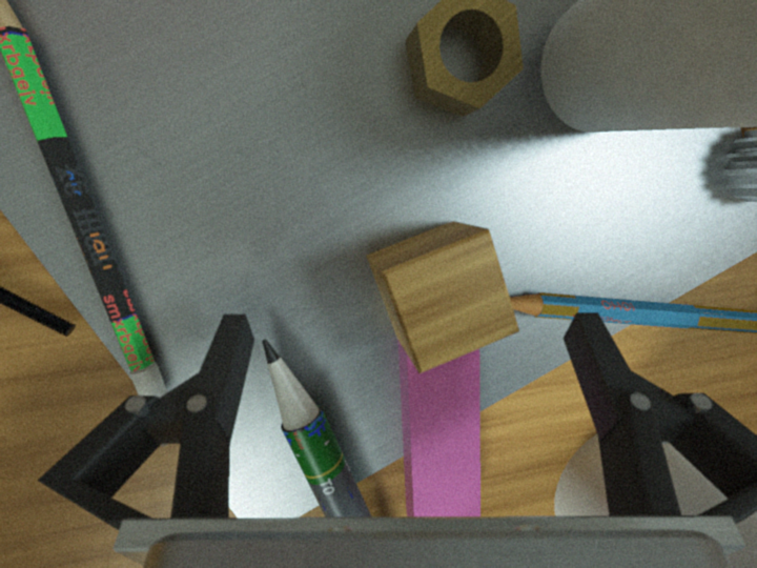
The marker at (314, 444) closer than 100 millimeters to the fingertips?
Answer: Yes
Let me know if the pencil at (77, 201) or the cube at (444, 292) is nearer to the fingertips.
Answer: The cube
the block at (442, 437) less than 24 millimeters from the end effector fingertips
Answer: No
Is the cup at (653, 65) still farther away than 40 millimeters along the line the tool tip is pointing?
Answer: No
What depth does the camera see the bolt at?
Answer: Approx. 143 millimeters
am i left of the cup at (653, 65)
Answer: Yes
